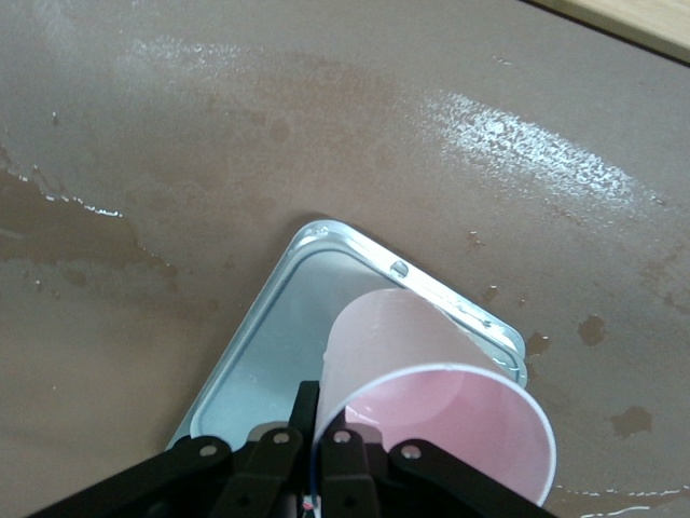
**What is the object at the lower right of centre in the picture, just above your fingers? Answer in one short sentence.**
It is a pale pink cup, tipped so its opening faces the bottom right.

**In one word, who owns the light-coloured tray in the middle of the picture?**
Unknown

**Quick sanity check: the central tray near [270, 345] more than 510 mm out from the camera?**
no

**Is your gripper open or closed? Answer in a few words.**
Closed on something's rim.

